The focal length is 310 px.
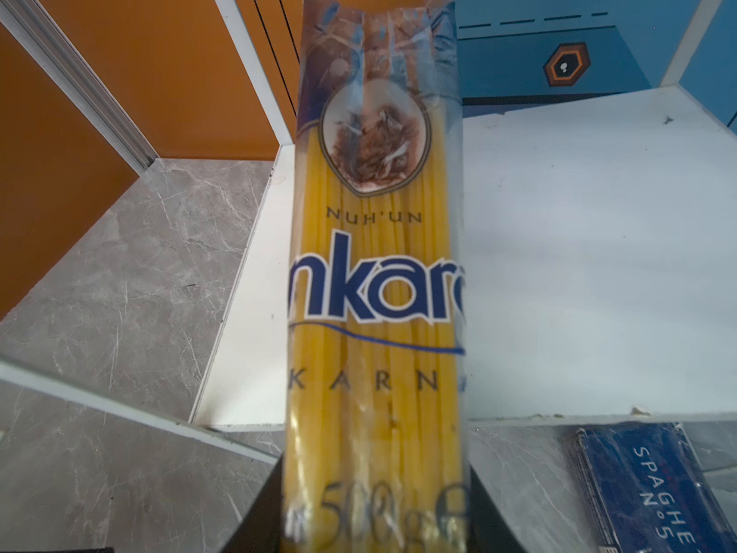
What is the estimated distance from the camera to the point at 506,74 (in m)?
0.369

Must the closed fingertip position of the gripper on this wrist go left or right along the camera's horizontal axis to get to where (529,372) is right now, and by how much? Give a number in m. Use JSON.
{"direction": "right", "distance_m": 0.060}

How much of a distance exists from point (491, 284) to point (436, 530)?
0.362ft

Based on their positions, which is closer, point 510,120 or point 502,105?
point 510,120

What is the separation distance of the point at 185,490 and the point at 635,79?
60.9 cm

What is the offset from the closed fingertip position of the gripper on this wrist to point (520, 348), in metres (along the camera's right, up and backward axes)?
(0.060, 0.021, -0.032)

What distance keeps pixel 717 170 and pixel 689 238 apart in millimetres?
55

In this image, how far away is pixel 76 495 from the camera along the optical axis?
30.2 centimetres

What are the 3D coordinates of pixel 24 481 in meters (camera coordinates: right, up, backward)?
(-0.336, -0.187, -0.321)

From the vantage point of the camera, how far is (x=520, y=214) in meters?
0.167

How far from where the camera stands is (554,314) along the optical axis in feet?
0.437

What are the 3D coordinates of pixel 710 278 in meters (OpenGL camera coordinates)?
(0.149, -0.001, -0.128)

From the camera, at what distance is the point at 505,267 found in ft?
0.495

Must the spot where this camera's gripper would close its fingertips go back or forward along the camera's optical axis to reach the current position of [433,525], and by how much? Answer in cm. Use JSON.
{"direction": "back", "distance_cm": 4.1}

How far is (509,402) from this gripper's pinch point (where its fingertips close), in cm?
5.5

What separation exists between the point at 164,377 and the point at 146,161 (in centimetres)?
49.9

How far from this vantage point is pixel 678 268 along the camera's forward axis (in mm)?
133

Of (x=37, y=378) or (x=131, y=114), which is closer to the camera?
(x=37, y=378)

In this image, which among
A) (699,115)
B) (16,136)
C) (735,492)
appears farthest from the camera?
(16,136)

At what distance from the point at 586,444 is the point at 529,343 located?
144mm

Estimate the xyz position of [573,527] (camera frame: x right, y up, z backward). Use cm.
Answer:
(14.5, -16.5, -21.5)

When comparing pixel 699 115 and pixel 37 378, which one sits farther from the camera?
pixel 699 115

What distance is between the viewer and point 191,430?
0.432 ft

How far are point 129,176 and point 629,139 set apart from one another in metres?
0.817

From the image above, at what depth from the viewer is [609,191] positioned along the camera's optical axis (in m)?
0.164

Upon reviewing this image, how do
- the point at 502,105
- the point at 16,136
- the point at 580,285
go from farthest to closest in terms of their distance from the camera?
1. the point at 16,136
2. the point at 502,105
3. the point at 580,285

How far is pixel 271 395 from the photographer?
0.140 m
